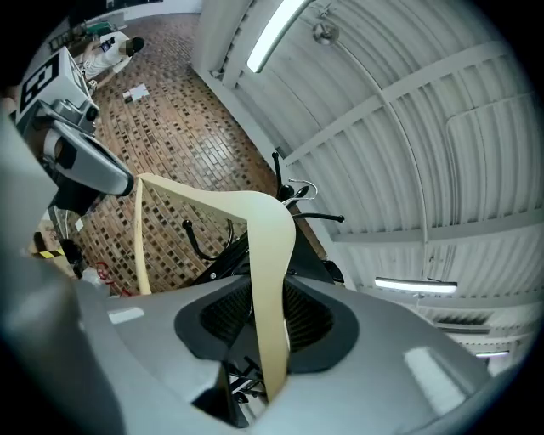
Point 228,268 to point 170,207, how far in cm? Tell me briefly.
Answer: The distance from point 228,268 to point 170,207 is 101.8 cm.
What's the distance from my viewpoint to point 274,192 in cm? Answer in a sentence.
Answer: In this image, the depth of point 274,192 is roughly 144.3 cm.
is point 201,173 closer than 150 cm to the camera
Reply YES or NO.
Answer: YES
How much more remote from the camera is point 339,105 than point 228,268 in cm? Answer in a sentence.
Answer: Measured from the camera, point 339,105 sits behind point 228,268 by 62.2 cm.
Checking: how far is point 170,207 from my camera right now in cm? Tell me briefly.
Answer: The range from the camera to point 170,207 is 92.7 cm.
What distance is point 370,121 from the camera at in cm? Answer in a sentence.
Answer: In this image, the depth of point 370,121 is roughly 80.1 cm.
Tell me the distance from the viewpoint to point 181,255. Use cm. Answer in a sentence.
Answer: The distance between the camera and point 181,255 comes out to 92.3 cm.
